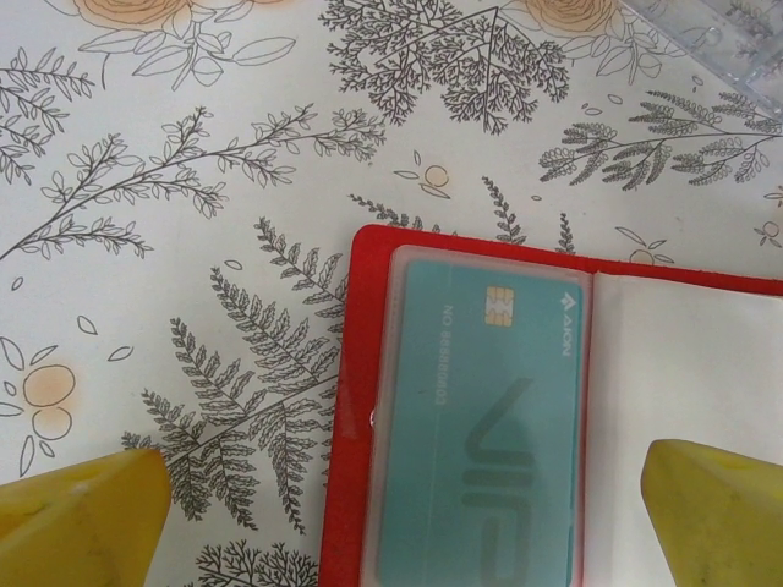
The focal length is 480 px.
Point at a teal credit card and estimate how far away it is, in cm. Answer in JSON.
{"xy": [482, 482], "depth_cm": 12.8}
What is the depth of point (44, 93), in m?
0.14
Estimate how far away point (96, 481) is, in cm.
7.7
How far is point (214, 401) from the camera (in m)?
0.13
